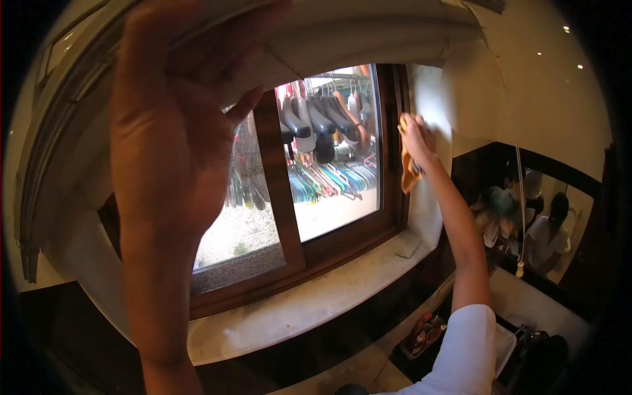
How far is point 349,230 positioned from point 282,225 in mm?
199

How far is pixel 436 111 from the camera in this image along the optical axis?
38.1 cm

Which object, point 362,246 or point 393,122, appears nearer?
point 393,122

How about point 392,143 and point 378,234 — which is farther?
point 378,234

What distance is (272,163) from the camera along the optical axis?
0.343m

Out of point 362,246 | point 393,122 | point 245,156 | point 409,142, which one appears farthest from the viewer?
point 362,246

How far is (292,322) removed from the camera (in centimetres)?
34.5

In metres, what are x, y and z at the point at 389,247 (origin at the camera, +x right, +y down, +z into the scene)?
(0.224, 0.152, 0.527)

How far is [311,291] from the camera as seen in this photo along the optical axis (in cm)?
42.3

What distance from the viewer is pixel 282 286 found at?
426mm

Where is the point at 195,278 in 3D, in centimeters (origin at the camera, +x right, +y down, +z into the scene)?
(-23.5, 17.3, 33.9)

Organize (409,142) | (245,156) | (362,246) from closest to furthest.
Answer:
(245,156)
(409,142)
(362,246)

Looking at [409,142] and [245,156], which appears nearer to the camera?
[245,156]

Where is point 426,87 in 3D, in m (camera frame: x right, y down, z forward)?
(0.279, -0.257, 0.377)

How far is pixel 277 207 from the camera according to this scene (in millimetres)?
371

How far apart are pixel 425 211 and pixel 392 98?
32.2cm

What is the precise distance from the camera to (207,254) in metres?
0.336

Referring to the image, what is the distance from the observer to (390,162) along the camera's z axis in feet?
1.627

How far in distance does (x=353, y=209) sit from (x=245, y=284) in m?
0.705

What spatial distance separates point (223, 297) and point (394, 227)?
0.497 m

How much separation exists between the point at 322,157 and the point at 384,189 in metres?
0.194

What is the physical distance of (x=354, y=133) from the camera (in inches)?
19.03

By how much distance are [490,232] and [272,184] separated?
0.660 metres
